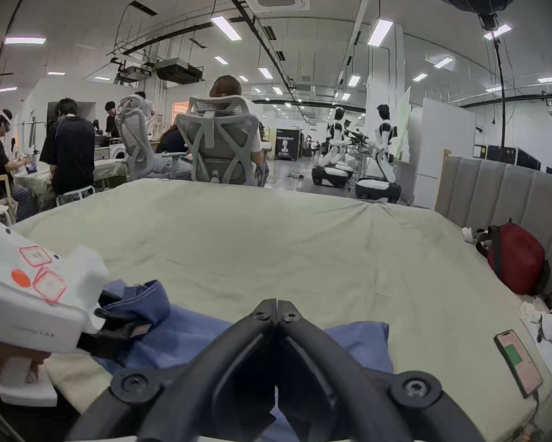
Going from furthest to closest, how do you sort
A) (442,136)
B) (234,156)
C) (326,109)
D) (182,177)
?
(326,109) > (442,136) > (182,177) > (234,156)

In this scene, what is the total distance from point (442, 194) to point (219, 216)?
1.156 meters

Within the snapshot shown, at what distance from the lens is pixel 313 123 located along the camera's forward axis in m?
6.885

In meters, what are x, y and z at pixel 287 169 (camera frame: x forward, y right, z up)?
(5.397, 0.319, 1.393)

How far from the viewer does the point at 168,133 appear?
172.9 cm

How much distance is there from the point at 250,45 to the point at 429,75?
241.68 inches

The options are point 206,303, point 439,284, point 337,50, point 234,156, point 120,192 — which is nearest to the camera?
point 206,303

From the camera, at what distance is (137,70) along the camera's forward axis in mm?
4552

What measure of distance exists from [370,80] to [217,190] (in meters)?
6.041

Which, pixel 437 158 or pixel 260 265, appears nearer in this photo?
pixel 260 265

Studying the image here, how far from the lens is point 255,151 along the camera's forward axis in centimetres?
124.2

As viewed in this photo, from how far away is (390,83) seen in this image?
426.0 centimetres

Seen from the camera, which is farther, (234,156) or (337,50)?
(337,50)

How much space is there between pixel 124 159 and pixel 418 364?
2071 mm

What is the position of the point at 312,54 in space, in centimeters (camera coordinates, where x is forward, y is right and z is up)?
(559.4, 126.8, 593.0)

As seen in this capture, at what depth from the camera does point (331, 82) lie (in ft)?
21.322

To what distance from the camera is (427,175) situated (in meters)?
2.465

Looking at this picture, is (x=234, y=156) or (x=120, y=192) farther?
(x=234, y=156)

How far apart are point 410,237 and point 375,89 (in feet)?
19.423

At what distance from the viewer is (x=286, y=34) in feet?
15.896

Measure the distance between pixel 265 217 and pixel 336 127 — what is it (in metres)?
3.323

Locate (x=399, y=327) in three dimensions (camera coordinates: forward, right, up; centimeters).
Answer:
(26.8, 20.3, -17.9)

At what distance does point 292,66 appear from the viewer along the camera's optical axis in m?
6.289
